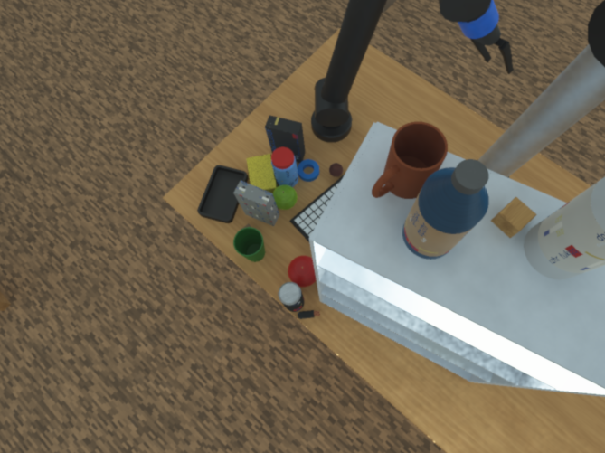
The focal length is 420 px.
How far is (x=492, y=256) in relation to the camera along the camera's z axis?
53.3 cm

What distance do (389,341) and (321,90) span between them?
669mm

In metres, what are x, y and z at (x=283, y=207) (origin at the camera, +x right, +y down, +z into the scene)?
(-0.051, -0.052, 1.139)

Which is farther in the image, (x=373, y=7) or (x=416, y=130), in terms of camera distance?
(x=373, y=7)

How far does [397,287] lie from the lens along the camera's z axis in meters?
0.668

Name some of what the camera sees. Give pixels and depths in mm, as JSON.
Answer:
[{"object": "jar", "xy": [285, 166], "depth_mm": 1071}, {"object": "cup", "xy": [250, 244], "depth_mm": 1142}, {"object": "box", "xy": [257, 202], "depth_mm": 1024}]

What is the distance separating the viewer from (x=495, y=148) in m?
0.852

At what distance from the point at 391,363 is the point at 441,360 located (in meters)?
0.122

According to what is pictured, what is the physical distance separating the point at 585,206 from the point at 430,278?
19.2cm

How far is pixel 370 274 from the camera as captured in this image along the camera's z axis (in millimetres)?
677

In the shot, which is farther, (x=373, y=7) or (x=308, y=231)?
(x=308, y=231)

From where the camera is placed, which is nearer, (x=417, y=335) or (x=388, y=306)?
(x=388, y=306)

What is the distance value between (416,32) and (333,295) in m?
2.056

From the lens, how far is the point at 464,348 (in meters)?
0.765

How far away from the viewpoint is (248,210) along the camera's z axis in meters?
1.125

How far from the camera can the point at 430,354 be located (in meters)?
1.030

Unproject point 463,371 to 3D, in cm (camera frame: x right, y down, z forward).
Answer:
(38.6, 34.6, 101.3)

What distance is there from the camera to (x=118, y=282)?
206.6 cm
